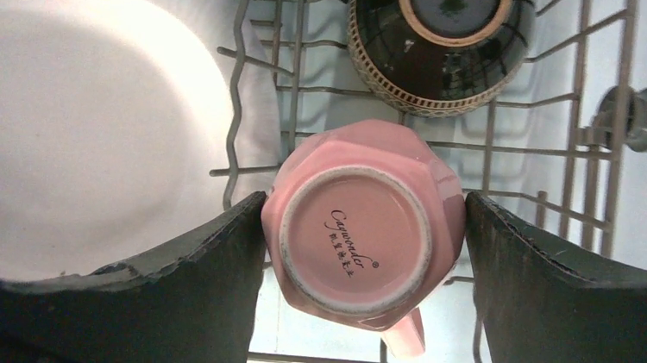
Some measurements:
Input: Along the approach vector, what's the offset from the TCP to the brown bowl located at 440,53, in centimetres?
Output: The brown bowl located at 440,53 is 7 centimetres ahead.
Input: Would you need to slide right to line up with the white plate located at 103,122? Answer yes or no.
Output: No
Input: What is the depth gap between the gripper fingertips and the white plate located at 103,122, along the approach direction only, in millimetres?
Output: 30 millimetres forward.
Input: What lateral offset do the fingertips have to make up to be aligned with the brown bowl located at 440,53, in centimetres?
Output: Looks like 4 centimetres right.
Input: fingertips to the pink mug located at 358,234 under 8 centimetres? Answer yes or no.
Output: Yes
